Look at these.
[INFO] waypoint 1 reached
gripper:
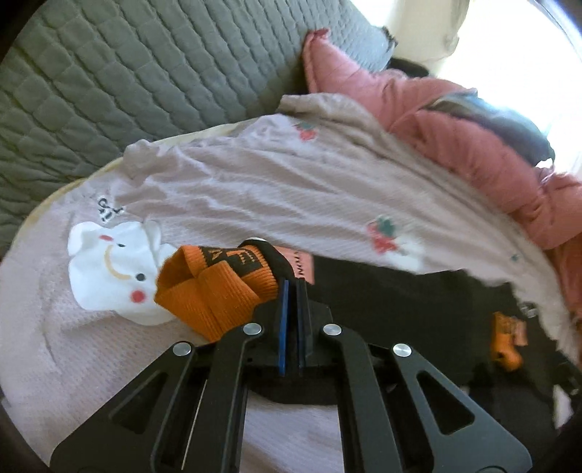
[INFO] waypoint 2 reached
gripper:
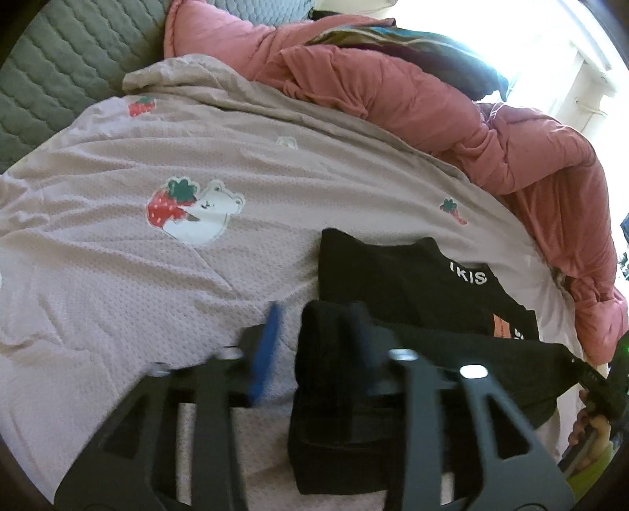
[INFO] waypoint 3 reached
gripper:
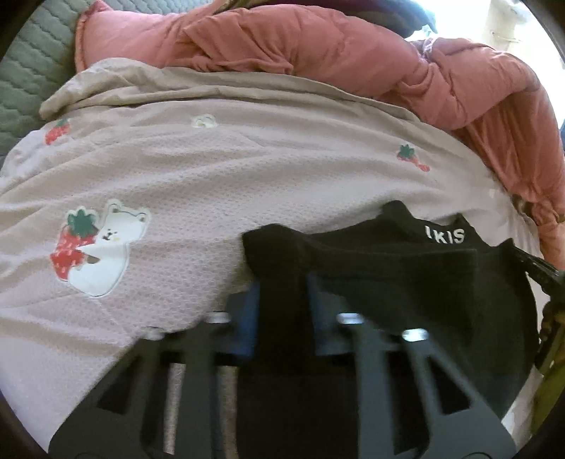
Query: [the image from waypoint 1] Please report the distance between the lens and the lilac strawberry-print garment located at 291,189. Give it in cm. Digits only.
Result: 26.7
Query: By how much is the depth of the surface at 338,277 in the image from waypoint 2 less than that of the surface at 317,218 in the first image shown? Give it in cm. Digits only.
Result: 4.8
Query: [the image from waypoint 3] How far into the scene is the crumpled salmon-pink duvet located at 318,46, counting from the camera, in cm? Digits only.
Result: 26.4
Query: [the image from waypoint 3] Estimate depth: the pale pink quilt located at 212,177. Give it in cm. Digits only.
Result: 17.9
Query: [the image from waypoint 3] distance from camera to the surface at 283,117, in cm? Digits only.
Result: 27.1
